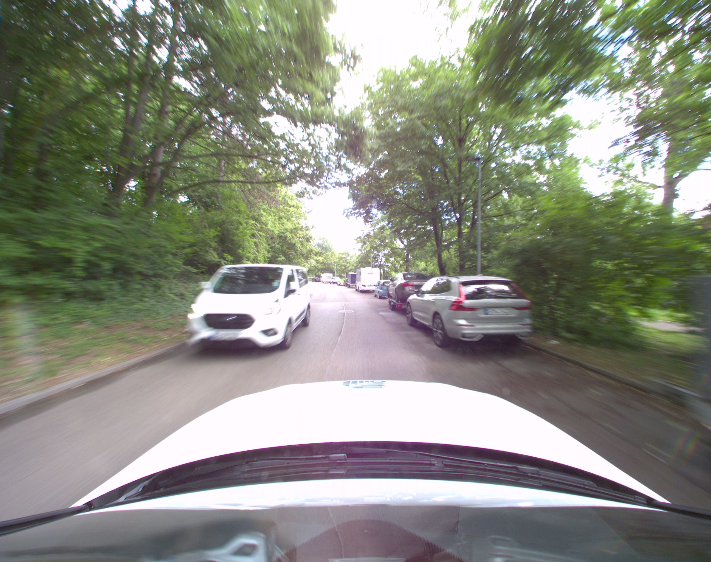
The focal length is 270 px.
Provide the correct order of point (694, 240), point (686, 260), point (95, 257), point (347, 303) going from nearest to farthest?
point (686, 260)
point (694, 240)
point (95, 257)
point (347, 303)

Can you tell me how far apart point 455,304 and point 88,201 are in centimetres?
871

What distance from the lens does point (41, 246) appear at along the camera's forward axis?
5.75 m

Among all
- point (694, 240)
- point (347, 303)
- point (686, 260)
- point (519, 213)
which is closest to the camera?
point (686, 260)

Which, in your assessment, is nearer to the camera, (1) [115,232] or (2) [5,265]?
(2) [5,265]

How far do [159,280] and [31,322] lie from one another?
4266 mm

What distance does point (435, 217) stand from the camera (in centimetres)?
1311

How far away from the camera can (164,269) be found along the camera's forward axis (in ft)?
31.4

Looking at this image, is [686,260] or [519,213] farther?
[519,213]

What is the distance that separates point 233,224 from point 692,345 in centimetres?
1740

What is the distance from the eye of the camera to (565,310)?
5965 mm

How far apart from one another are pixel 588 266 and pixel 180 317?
1062cm

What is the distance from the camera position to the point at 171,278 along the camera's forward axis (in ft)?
35.5

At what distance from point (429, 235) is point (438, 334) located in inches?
488

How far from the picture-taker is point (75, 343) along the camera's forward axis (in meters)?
4.97

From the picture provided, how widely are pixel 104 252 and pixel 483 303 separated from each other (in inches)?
352

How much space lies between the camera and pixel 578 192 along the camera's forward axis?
5.65 m

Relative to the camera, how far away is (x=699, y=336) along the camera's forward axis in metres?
1.96

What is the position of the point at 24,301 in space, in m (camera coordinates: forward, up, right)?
(5.19, -0.43, -6.55)

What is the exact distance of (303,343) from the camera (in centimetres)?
655

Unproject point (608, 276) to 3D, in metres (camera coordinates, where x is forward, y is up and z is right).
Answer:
(6.05, 0.06, 5.64)

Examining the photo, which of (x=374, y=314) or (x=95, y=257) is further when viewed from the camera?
(x=374, y=314)

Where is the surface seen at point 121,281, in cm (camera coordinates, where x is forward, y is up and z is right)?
(672, -5, -604)
